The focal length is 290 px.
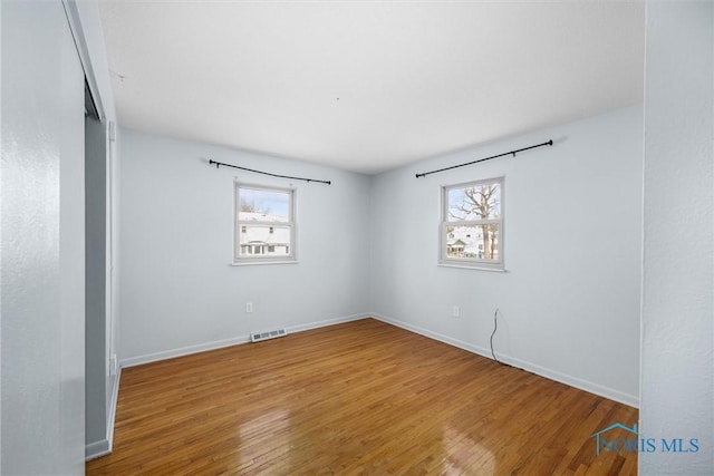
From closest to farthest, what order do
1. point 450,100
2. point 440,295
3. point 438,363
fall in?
point 450,100 < point 438,363 < point 440,295

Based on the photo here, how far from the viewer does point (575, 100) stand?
2346mm

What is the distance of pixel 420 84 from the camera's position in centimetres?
213

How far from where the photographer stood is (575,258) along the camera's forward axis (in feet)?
8.91

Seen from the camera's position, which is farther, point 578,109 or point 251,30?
point 578,109

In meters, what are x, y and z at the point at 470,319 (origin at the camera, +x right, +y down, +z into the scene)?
(1.35, 0.97, 3.51)

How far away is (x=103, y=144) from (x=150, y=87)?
772 mm

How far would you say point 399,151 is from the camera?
370cm

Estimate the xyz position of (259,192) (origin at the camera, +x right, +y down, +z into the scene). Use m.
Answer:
(-1.32, -0.62, 3.96)

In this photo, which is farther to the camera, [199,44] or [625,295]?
[625,295]

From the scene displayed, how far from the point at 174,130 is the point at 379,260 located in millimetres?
3240

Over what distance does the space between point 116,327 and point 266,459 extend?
76.6 inches

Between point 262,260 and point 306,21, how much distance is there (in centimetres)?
298

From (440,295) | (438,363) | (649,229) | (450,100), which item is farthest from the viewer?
(440,295)

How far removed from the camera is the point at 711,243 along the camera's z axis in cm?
55

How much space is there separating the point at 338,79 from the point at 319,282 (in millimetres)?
2998

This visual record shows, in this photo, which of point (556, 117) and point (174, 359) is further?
point (174, 359)

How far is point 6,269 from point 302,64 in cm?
186

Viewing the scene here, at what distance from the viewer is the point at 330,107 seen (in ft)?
8.23

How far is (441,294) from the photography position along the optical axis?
152 inches

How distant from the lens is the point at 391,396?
2.45 m

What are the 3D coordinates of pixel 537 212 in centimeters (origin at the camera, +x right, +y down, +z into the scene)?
(183, -26, 298)

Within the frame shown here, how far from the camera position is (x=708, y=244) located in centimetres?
55
